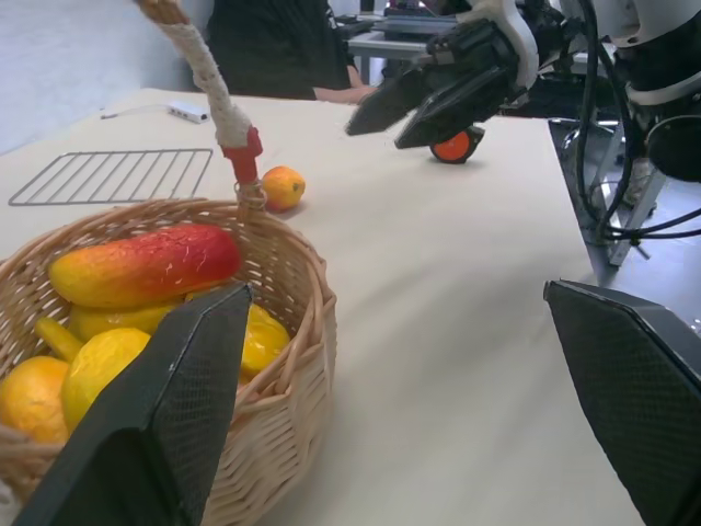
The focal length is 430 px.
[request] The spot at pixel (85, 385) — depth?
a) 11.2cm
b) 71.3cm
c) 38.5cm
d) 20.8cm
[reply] d)
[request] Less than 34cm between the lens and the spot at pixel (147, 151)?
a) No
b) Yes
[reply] a)
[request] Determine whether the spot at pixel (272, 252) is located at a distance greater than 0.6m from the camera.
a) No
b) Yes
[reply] a)
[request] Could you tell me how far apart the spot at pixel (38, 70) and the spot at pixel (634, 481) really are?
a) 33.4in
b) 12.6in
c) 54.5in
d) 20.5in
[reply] a)
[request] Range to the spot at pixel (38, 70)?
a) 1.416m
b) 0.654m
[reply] b)
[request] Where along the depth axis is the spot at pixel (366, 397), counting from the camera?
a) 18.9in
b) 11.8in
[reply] b)
